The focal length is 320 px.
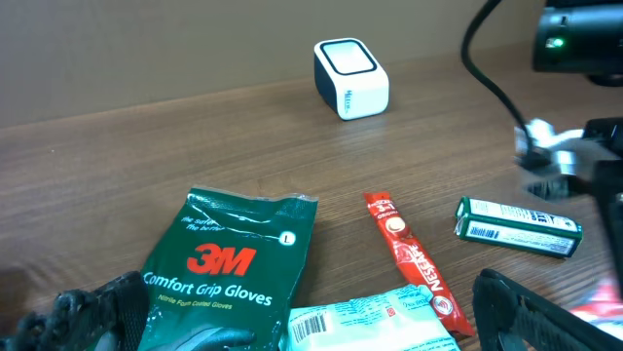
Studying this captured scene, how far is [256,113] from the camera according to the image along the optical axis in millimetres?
511

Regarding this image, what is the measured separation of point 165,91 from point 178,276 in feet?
1.32

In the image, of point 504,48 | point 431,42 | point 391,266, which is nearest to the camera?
point 391,266

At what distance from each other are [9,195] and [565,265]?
0.58 m

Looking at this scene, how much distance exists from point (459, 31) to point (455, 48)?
0.115 ft

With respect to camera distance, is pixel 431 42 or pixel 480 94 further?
pixel 431 42

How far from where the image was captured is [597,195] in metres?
0.21

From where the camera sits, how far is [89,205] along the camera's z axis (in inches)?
13.76

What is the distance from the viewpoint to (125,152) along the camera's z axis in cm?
43.1

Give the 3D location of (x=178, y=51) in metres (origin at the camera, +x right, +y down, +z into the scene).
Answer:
(-0.222, -0.206, 0.519)

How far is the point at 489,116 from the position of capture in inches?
19.36

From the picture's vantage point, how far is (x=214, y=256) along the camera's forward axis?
26.8cm

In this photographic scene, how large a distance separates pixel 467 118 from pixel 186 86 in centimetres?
47.4

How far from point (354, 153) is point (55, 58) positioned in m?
0.47

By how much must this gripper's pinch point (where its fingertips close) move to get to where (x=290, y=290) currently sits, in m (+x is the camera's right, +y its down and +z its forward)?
(-0.016, 0.052, 0.142)

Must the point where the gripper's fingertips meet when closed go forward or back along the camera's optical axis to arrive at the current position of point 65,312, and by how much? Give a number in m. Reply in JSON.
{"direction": "back", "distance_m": 0.027}

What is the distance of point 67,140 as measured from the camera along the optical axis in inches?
17.97

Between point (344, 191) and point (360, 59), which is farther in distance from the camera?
point (360, 59)

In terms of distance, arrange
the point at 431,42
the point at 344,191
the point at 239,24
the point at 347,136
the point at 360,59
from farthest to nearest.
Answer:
the point at 431,42 → the point at 239,24 → the point at 360,59 → the point at 347,136 → the point at 344,191

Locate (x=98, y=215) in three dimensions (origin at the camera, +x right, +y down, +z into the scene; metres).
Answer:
(-0.229, 0.043, 0.336)

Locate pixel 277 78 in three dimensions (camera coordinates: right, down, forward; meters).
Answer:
(-0.067, -0.188, 0.609)

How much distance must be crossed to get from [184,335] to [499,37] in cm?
86.9

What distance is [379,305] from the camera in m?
0.22

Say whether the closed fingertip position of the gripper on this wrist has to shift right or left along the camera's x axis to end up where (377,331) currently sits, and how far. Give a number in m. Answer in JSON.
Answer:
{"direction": "right", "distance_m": 0.043}

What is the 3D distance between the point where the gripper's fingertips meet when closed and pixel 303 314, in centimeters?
14.2

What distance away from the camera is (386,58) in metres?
0.67

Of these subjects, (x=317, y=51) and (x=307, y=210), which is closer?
(x=307, y=210)
